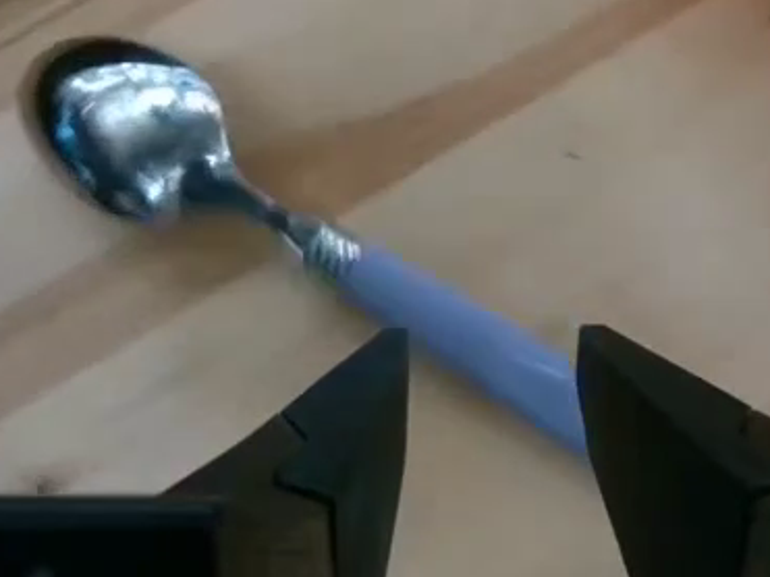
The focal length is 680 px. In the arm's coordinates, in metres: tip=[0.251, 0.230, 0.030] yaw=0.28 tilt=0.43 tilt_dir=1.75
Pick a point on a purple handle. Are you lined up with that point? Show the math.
Purple handle: pixel (436, 320)
Where the gripper would land: (481, 345)
Error right in the picture ≈ -0.009 m
Error up in the picture ≈ 0.005 m
Picture right, in the arm's axes = (cos(yaw), sin(yaw)) = (cos(0.28), sin(0.28)) = (0.961, 0.276)
Picture up, in the arm's axes = (-sin(yaw), cos(yaw)) = (-0.276, 0.961)
Move = error right * picture right + error up * picture up = -0.009 * (0.961, 0.276) + 0.005 * (-0.276, 0.961) = (-0.010, 0.002) m
Target = tip + move = (0.251, 0.230) + (-0.010, 0.002) = (0.241, 0.232) m
Length of the move = sqrt((-0.010)^2 + 0.002^2) = 0.010 m
Lined up (within 0.02 m)? 0.010 < 0.02, so yes
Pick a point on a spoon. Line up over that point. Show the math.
Spoon: pixel (135, 121)
Where the gripper would land: (481, 345)
Error right in the picture ≈ -0.070 m
Error up in the picture ≈ 0.046 m
Picture right, in the arm's axes = (cos(yaw), sin(yaw)) = (cos(0.28), sin(0.28)) = (0.961, 0.276)
Picture up, in the arm's axes = (-sin(yaw), cos(yaw)) = (-0.276, 0.961)
Move = error right * picture right + error up * picture up = -0.070 * (0.961, 0.276) + 0.046 * (-0.276, 0.961) = (-0.080, 0.025) m
Target = tip + move = (0.251, 0.230) + (-0.080, 0.025) = (0.171, 0.255) m
Length of the move = sqrt((-0.080)^2 + 0.025^2) = 0.084 m
Lined up before the move (within 0.02 m)? 0.084 >= 0.02, so no
